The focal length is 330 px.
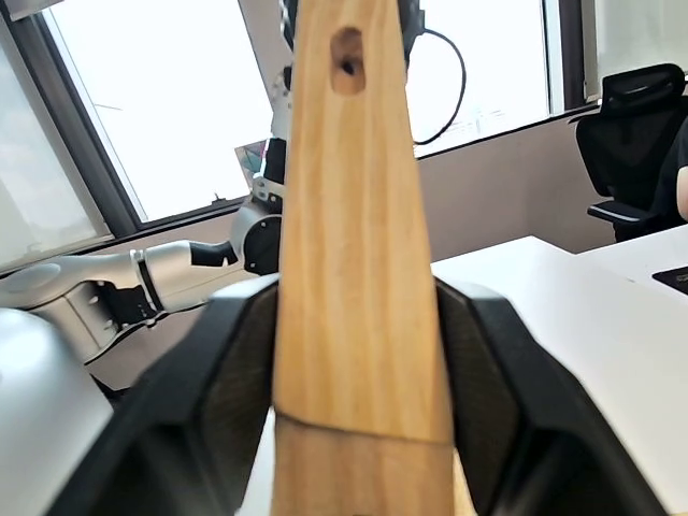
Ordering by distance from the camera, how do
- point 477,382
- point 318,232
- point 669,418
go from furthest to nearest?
point 669,418, point 318,232, point 477,382

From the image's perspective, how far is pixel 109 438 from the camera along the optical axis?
50 mm

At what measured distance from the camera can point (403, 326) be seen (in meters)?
0.080

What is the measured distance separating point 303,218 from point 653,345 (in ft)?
1.871

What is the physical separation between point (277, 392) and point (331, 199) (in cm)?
5.3

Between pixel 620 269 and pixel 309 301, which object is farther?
pixel 620 269

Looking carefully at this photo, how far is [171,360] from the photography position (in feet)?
0.202

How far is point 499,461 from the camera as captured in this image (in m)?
0.062

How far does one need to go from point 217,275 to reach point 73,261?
0.402ft

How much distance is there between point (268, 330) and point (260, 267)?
267 mm

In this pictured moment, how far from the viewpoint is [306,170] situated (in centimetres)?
9.5

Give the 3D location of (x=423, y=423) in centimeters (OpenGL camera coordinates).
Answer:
(1.7, -3.4, -7.4)

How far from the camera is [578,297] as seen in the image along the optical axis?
1.944 ft

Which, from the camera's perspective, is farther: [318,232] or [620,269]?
[620,269]

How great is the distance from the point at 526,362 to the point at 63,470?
32.0cm

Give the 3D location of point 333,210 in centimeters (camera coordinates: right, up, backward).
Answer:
(-0.5, 1.8, -9.1)

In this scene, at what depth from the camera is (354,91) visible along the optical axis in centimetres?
9.8

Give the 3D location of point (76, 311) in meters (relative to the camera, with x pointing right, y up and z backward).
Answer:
(-0.242, -0.034, -0.289)

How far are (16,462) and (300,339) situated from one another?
0.865ft

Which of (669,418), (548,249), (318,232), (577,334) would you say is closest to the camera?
(318,232)

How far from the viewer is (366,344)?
0.080 metres

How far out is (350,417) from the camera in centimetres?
7.5
